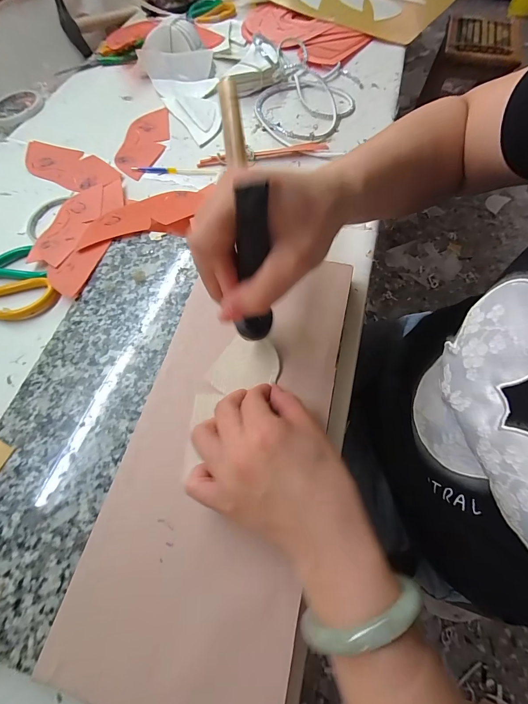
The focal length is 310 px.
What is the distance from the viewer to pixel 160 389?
0.918ft

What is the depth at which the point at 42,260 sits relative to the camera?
14.28 inches

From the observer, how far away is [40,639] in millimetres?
208

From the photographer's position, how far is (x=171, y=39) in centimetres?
50.9

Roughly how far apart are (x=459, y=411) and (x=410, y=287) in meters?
1.131

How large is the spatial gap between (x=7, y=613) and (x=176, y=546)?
121 mm

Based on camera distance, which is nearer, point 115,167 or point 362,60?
point 115,167

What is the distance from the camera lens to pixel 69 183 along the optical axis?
44.0 cm

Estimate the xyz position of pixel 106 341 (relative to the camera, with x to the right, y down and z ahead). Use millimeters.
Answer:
(-155, -10, 301)

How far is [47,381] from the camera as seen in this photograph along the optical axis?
285mm

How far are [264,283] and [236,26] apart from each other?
777 millimetres

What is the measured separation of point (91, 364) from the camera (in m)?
0.291

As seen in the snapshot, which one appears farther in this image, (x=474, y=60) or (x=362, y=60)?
(x=474, y=60)

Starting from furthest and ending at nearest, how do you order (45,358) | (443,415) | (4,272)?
1. (4,272)
2. (45,358)
3. (443,415)

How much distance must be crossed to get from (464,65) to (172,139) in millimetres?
1332

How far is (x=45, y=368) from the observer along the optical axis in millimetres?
291

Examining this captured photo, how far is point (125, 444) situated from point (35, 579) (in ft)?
0.343

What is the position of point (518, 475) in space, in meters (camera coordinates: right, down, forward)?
(0.139, 0.067, 0.176)

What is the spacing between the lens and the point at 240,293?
0.191 metres

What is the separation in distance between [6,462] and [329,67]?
748 millimetres

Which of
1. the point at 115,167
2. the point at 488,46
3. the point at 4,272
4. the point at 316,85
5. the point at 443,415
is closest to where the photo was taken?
the point at 443,415

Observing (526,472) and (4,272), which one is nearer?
(526,472)

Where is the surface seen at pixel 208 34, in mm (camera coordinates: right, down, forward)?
(-112, -632, 599)
